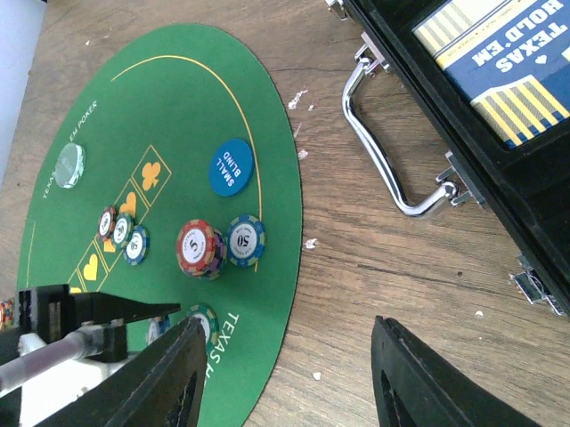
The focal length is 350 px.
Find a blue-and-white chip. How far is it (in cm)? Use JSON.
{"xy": [230, 173], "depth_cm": 28.8}
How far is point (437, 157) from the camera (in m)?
0.202
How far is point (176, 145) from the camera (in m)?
0.342
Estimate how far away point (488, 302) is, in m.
0.175
